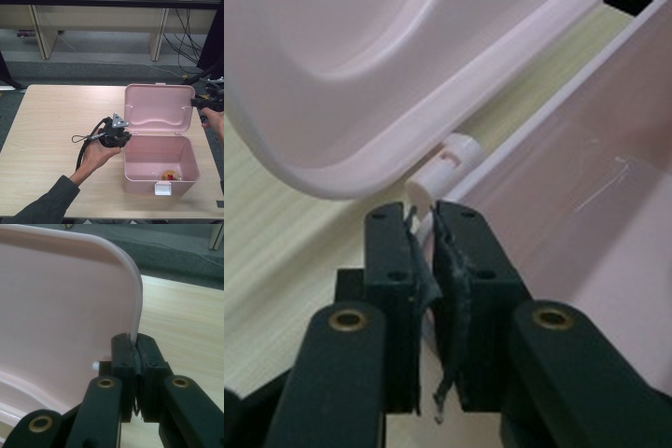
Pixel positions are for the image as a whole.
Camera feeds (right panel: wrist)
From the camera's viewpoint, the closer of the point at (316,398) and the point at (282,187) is the point at (316,398).
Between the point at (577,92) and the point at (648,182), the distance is 5.6 in.
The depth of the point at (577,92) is 6.3 in.
